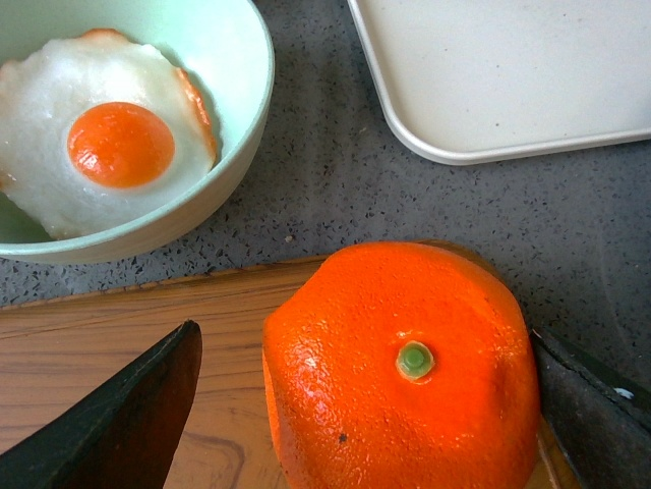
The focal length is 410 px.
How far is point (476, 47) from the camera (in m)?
0.222
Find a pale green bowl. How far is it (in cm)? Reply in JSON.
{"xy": [218, 40], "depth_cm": 16.5}
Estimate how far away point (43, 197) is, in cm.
14.3
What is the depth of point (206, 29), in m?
0.167
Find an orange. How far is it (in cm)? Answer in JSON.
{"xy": [401, 382], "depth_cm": 8.4}
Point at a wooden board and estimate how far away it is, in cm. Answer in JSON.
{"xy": [62, 345], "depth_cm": 13.8}
